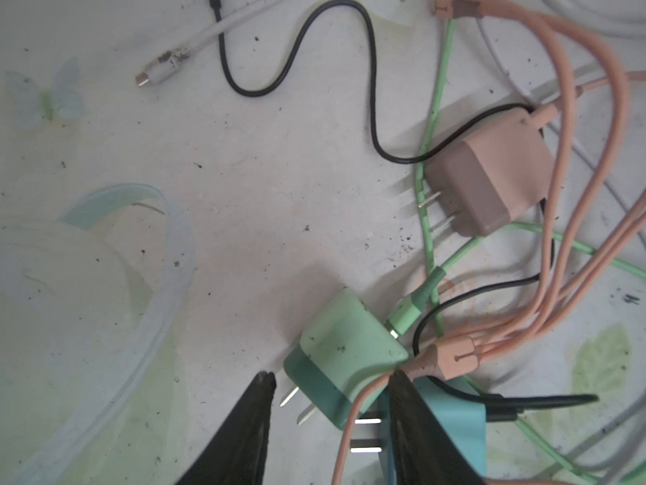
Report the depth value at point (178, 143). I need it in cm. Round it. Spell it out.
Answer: fifteen centimetres
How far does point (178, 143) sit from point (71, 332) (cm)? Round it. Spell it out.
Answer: eleven centimetres
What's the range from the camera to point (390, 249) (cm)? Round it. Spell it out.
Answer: fifteen centimetres
